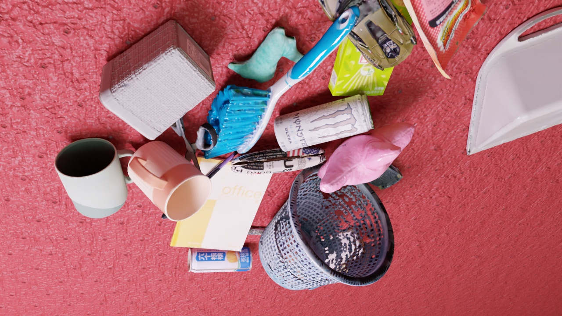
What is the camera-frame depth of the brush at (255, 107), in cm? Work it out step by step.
Opposite edges: (352, 7), (227, 153)
True span across the line of sight ≈ 26.0 cm
Span in pixels = √((352 − 227)² + (153 − 7)²) = 192 px
Focal length ≈ 400 px
Distance = focal length × true span ÷ span in pixels = 400 × 26.0 ÷ 192 = 54.2 cm
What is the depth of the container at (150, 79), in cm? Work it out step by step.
Opposite edges: (114, 113), (198, 45)
True span across the line of sight ≈ 13.8 cm
Span in pixels = √((198 − 114)² + (113 − 45)²) = 108 px
Distance = focal length × true span ÷ span in pixels = 400 × 13.8 ÷ 108 = 51.1 cm
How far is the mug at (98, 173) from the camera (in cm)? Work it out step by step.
Opposite edges: (95, 137), (95, 218)
True span across the line of sight ≈ 12.6 cm
Span in pixels = 218 − 137 = 81 px
Distance = focal length × true span ÷ span in pixels = 400 × 12.6 ÷ 81 = 62.2 cm
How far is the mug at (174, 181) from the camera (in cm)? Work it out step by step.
Opposite edges: (138, 148), (199, 209)
True span across the line of sight ≈ 12.9 cm
Span in pixels = √((199 − 138)² + (209 − 148)²) = 86 px
Distance = focal length × true span ÷ span in pixels = 400 × 12.9 ÷ 86 = 60.0 cm
